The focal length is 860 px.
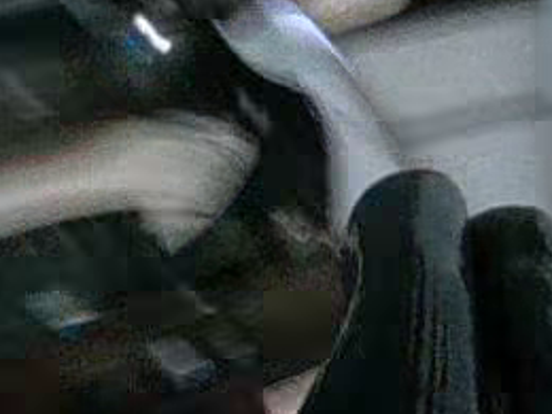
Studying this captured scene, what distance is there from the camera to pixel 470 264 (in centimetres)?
7.7

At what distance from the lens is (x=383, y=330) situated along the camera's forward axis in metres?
0.067

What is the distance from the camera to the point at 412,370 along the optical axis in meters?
0.063

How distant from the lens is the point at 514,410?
0.208 ft

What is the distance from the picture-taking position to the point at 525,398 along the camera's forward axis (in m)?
0.063

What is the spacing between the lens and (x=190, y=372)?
17.26 inches

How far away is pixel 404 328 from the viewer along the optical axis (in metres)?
0.066
